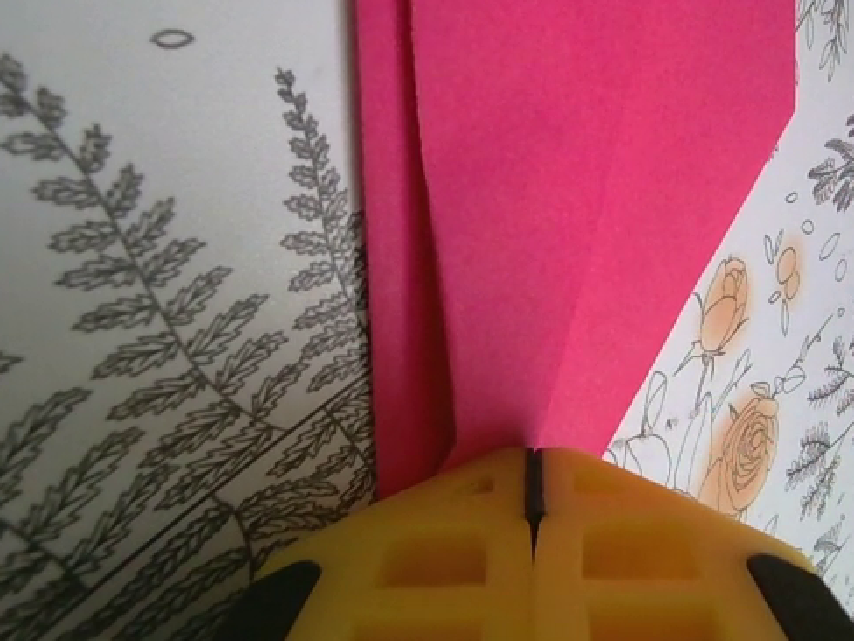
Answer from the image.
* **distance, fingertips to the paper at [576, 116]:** 50 millimeters
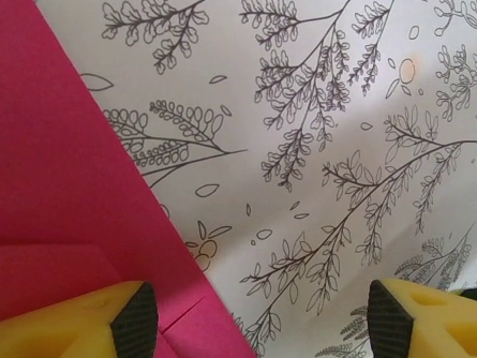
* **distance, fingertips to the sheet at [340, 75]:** 69 millimeters
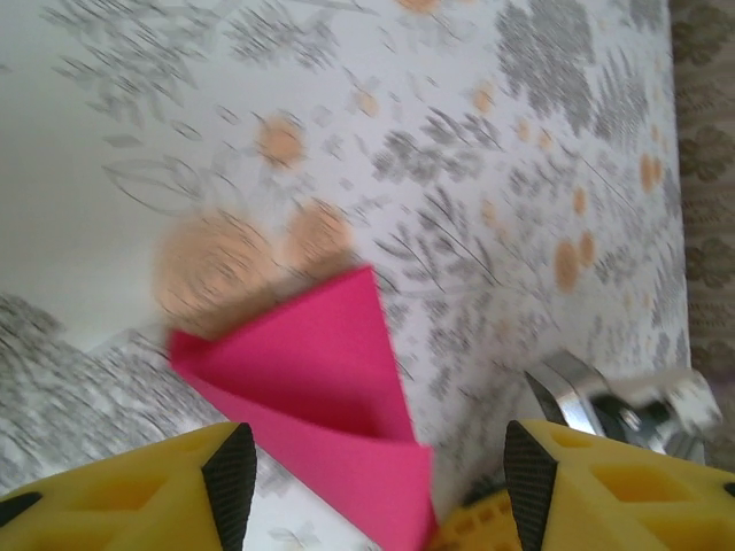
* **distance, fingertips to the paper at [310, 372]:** 71 millimeters
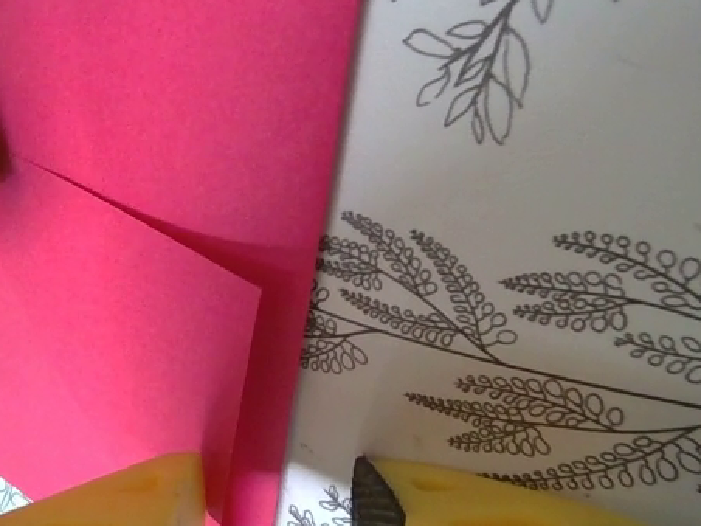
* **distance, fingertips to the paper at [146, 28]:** 70 millimeters
